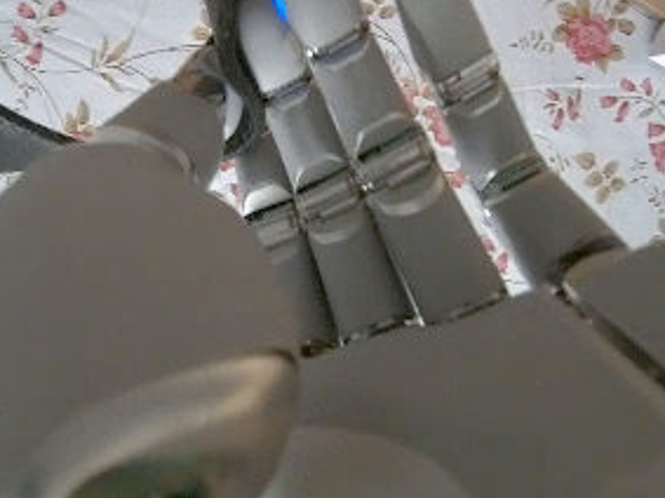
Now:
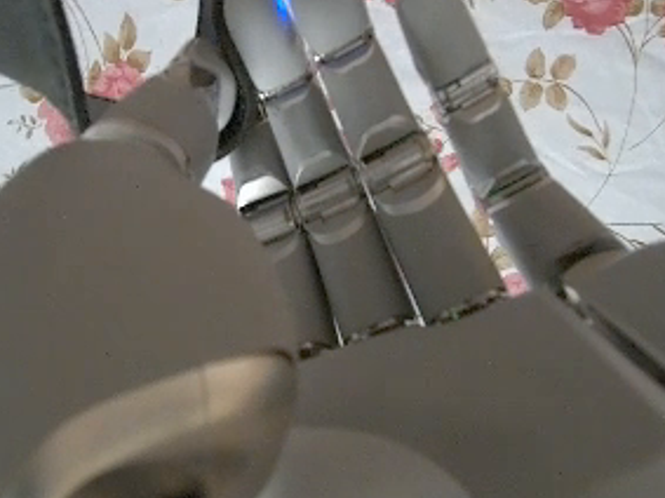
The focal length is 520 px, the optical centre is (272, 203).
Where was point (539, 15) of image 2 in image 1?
hidden
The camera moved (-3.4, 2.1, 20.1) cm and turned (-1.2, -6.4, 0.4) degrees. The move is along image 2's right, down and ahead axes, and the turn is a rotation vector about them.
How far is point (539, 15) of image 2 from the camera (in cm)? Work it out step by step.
In image 1: hidden, so can't triangulate
Estimated depth ≈ 39.0 cm
